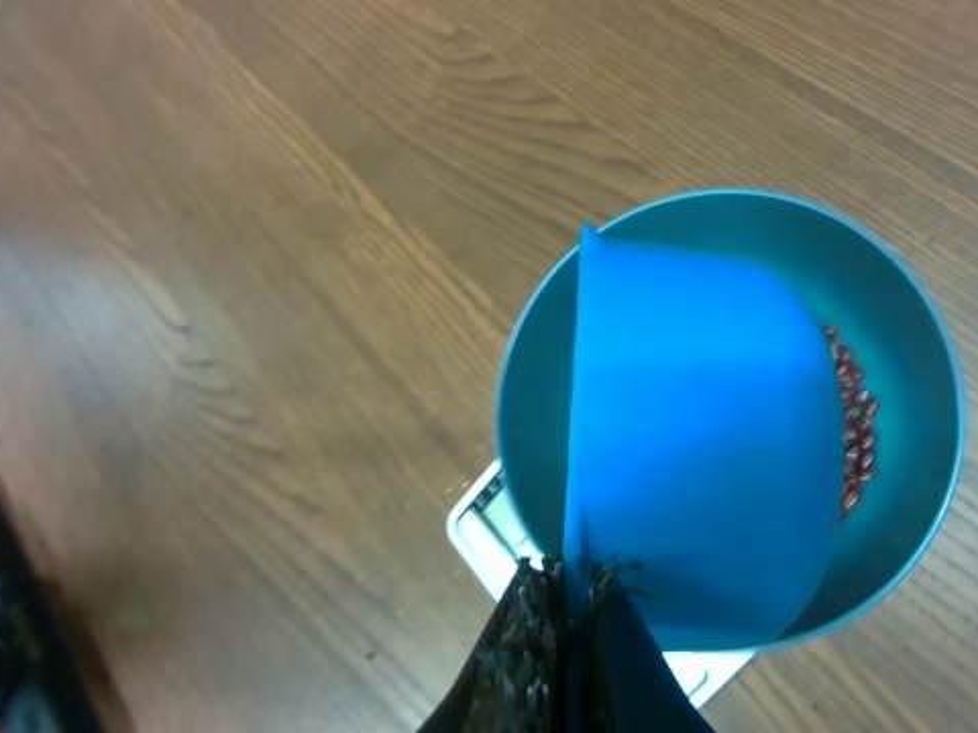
### How long is the smooth blue plastic scoop at pixel <703, 481> physically? I need it in metres.
0.070 m.

### What's the z-distance of the blue bowl at pixel <858, 286> from the camera? I need it in metres.
0.258 m.

